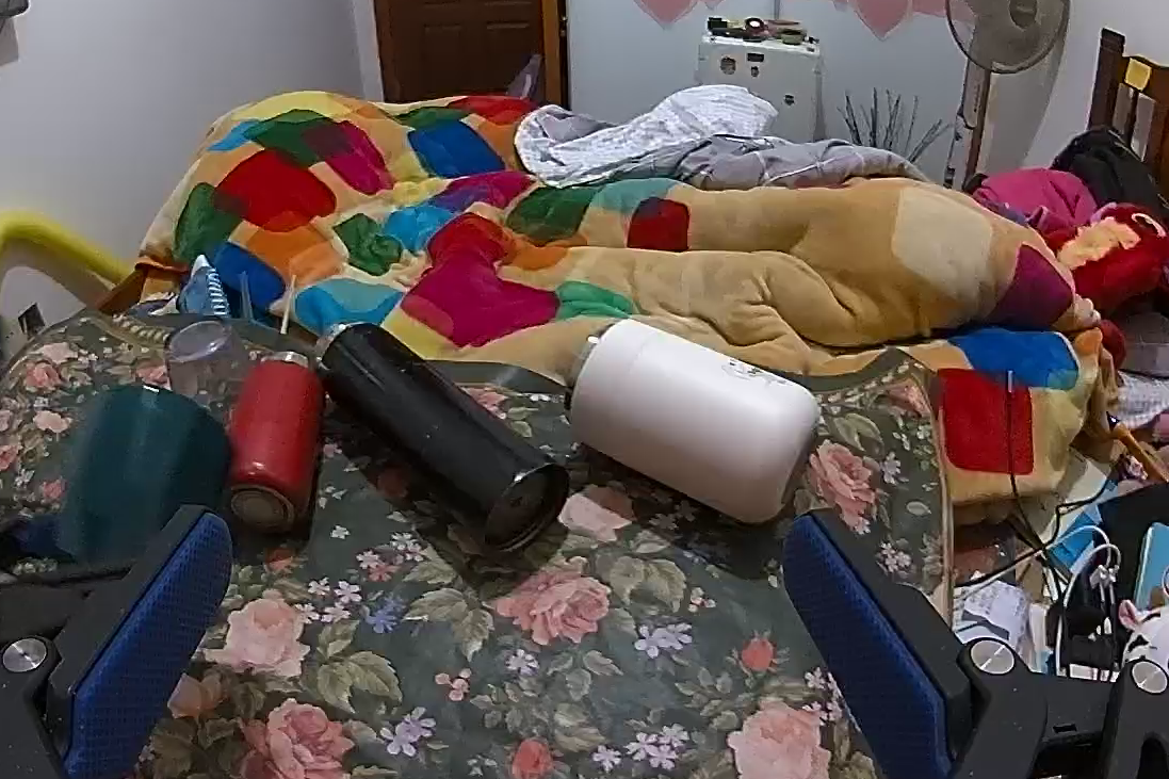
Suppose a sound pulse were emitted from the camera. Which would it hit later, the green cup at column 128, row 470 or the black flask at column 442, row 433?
the black flask
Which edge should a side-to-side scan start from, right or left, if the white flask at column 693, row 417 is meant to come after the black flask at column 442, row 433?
left
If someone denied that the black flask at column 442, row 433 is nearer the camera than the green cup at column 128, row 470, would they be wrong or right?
right
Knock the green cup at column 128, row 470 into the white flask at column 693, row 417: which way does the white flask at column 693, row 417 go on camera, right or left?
right
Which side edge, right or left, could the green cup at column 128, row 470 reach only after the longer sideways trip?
right
